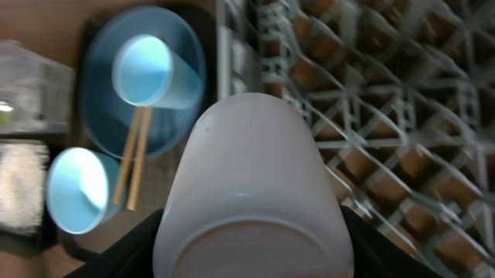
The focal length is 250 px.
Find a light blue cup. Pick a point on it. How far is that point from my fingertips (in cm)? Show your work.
Where the fingertips would meet: at (244, 229), depth: about 9.5 cm
Light blue cup: at (83, 173), depth: about 39.5 cm
Ahead = object depth - fingertip depth = 39.5 - 9.5 = 30.0 cm
Right of the fingertips: about -25.7 cm
Down from the fingertips: about 2.2 cm
Distance = sqrt(ahead^2 + right^2 + down^2) = sqrt(30.0^2 + (-25.7)^2 + 2.2^2) = 39.6 cm
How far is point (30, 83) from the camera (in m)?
0.382
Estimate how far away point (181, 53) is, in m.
0.353
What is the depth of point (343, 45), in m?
0.271
